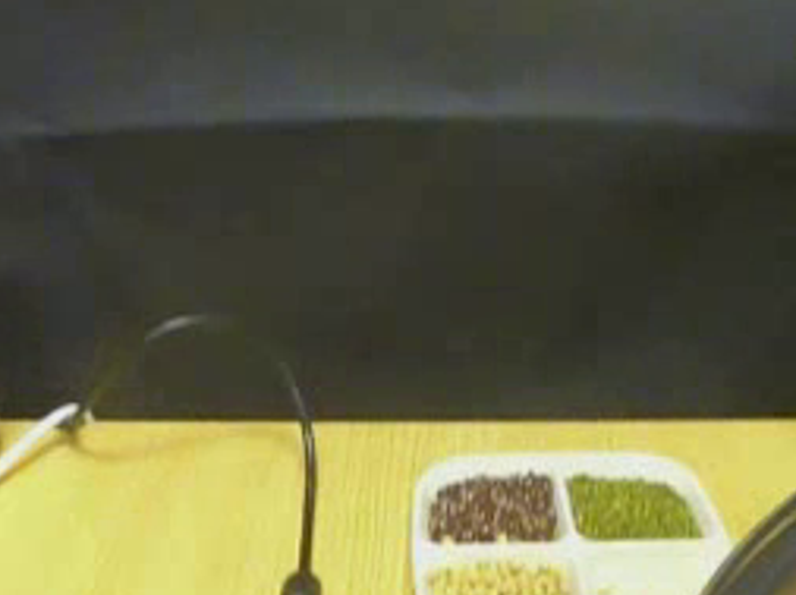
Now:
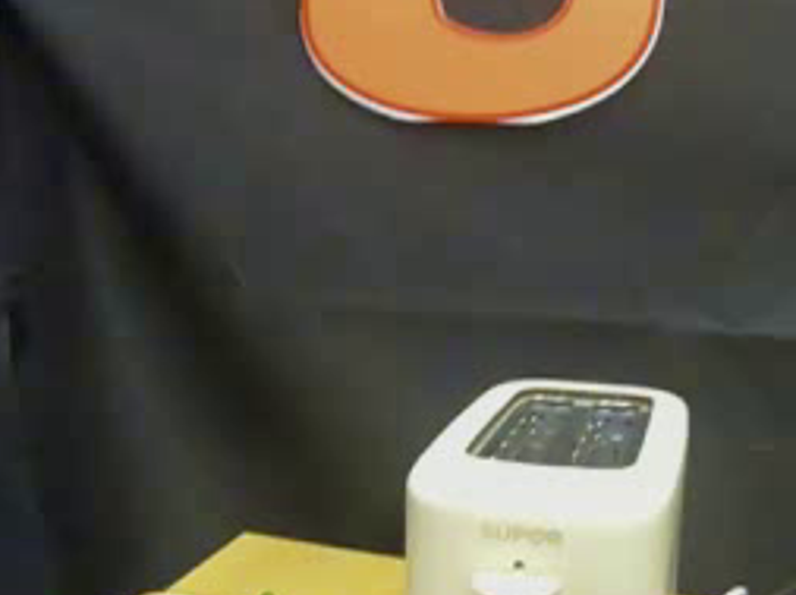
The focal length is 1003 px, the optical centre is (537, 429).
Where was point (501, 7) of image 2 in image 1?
out of view
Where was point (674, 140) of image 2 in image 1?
out of view
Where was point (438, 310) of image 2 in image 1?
out of view
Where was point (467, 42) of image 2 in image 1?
out of view
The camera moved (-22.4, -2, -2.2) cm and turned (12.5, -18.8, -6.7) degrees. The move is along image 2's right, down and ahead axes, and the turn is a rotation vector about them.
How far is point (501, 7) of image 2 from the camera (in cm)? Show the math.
In image 1: out of view, so can't triangulate
Estimated depth: about 65.7 cm
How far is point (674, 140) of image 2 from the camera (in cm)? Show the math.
In image 1: out of view, so can't triangulate
Estimated depth: about 66.2 cm
